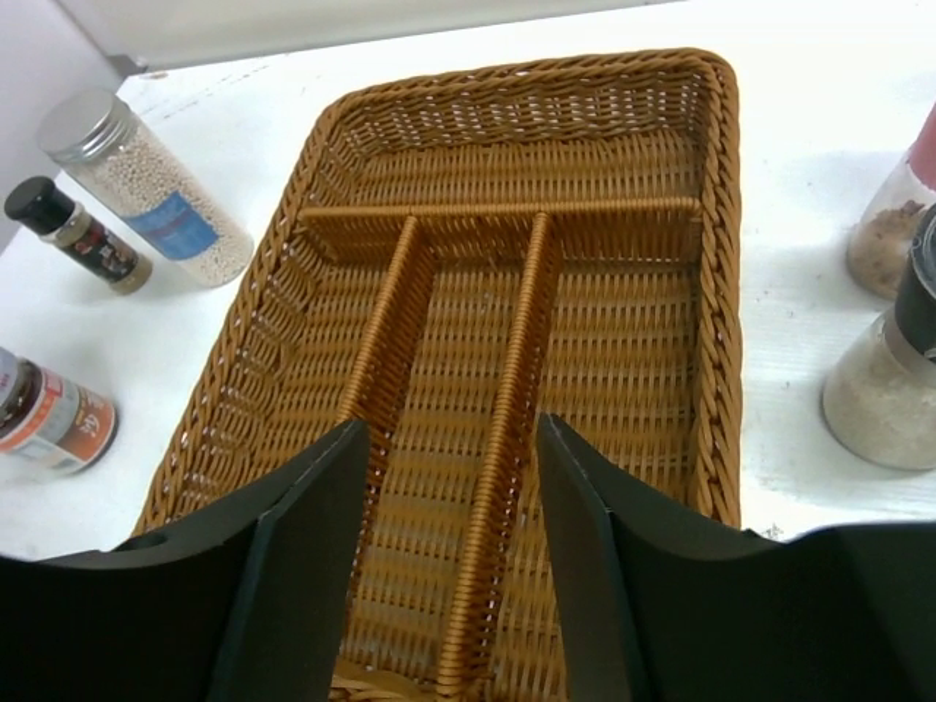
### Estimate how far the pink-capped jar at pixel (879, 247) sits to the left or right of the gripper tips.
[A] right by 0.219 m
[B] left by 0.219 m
[A] right by 0.219 m

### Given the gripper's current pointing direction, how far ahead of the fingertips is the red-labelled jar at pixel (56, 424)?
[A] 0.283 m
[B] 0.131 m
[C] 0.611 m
[B] 0.131 m

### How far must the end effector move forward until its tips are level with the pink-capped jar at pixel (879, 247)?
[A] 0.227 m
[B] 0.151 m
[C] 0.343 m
[B] 0.151 m

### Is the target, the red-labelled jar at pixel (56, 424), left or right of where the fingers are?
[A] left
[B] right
[A] left

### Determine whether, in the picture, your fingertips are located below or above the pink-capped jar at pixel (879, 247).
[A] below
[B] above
[A] below

